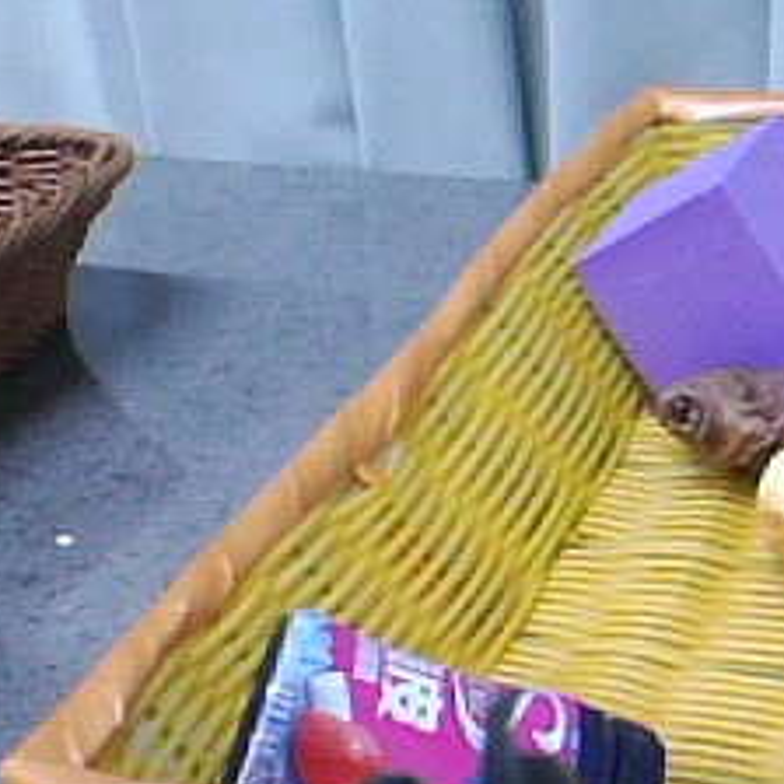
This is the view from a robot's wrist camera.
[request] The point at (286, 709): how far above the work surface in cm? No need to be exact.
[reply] 7 centimetres.
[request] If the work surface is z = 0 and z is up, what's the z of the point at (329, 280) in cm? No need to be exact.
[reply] 0 centimetres.
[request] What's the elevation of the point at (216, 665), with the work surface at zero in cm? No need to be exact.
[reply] 5 centimetres.
